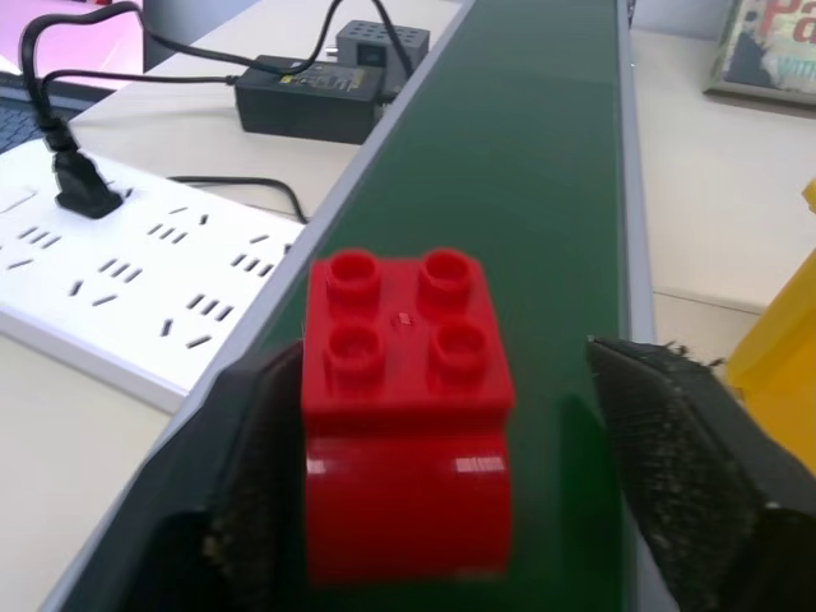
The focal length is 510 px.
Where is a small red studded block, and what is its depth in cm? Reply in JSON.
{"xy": [404, 395], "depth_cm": 7.7}
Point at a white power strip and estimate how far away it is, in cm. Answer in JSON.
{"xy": [114, 274], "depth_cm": 18.6}
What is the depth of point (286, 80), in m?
0.31
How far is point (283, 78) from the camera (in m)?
0.31
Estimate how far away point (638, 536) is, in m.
0.08
